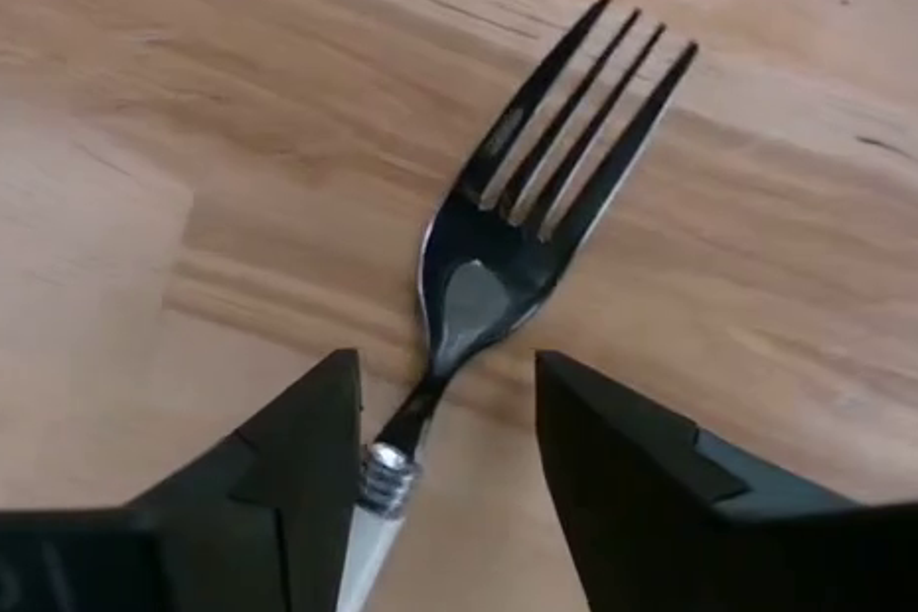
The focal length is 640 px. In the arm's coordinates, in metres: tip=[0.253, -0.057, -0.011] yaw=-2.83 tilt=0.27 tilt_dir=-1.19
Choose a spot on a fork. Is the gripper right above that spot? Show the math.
Fork: pixel (504, 239)
Going straight down, the gripper lands at: (454, 368)
Offset right in the picture: about 0.008 m
Offset up in the picture: about 0.023 m
Picture right, in the arm's axes = (cos(yaw), sin(yaw)) = (cos(-2.83), sin(-2.83)) = (-0.952, -0.307)
Picture up, in the arm's axes = (-sin(yaw), cos(yaw)) = (0.307, -0.952)
Move = offset right * picture right + offset up * picture up = 0.008 * (-0.952, -0.307) + 0.023 * (0.307, -0.952) = (-0.001, -0.024) m
Target = tip + move = (0.253, -0.057) + (-0.001, -0.024) = (0.252, -0.081) m
Distance to move = sqrt((-0.001)^2 + (-0.024)^2) = 0.024 m
Lined up (within 0.02 m)? 0.024 >= 0.02, so no
